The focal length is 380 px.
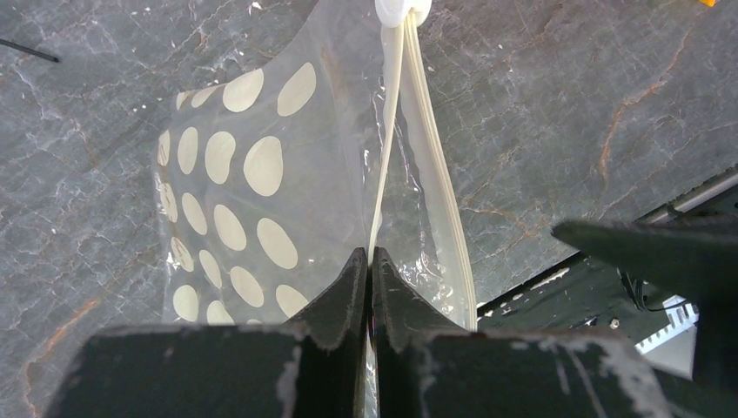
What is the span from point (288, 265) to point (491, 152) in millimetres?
212

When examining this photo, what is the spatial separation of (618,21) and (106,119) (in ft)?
1.564

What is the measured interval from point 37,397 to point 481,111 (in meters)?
0.446

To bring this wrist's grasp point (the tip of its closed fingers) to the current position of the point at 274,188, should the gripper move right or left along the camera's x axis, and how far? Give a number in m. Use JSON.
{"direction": "left", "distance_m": 0.084}

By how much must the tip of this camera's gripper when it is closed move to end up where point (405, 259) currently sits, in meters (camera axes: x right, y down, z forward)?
(0.030, 0.028, 0.207)

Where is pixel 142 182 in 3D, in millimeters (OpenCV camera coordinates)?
(-190, -23, 304)

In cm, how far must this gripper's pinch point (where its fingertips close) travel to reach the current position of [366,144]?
19.9

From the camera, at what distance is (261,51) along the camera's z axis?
1.030ft

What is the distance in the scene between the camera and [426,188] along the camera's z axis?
36.0 centimetres

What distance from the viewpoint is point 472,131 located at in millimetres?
351

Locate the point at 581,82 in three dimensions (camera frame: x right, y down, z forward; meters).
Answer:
(0.204, -0.126, 0.367)

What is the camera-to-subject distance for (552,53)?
0.360 meters

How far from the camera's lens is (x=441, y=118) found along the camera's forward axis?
0.345 meters

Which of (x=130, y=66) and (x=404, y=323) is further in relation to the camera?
(x=130, y=66)

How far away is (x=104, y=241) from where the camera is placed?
30.2 centimetres

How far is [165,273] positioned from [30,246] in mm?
101

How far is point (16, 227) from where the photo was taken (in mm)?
291

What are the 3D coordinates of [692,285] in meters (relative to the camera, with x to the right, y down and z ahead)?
(0.134, 0.032, 0.157)

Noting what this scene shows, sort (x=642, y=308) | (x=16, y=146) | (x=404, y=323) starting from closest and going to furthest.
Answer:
1. (x=404, y=323)
2. (x=16, y=146)
3. (x=642, y=308)

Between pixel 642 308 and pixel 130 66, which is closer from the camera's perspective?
pixel 130 66

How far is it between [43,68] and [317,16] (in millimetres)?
216

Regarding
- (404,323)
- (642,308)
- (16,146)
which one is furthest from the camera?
(642,308)

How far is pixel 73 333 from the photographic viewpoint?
30.2 cm

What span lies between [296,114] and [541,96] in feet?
0.765

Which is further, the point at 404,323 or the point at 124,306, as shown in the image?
the point at 124,306

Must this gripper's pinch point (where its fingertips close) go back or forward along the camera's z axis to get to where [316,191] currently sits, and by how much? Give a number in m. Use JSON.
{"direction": "forward", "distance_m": 0.176}

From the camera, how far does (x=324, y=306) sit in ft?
0.295
